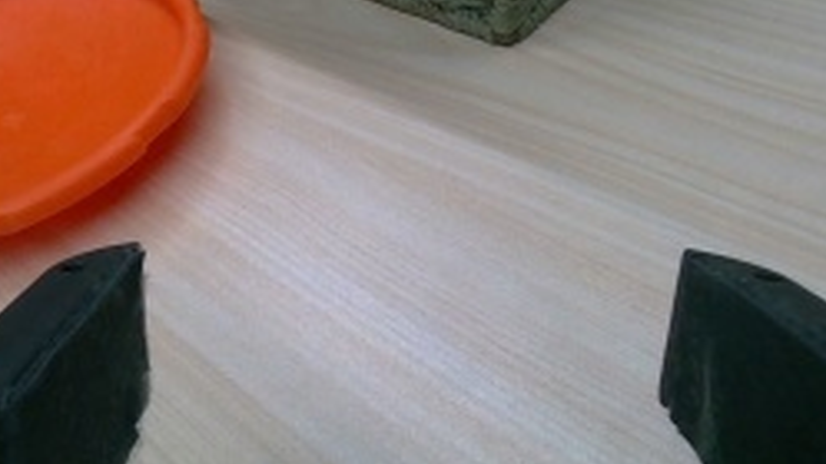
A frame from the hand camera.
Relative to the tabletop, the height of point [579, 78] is 0.0 cm.
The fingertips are 5.8 cm off the tabletop.
